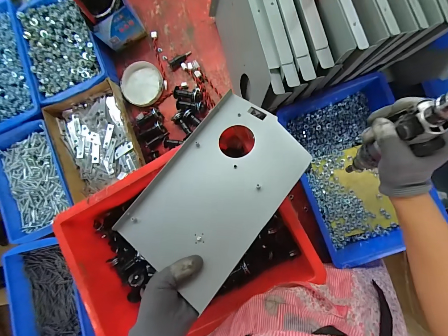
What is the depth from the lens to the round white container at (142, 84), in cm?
57.9
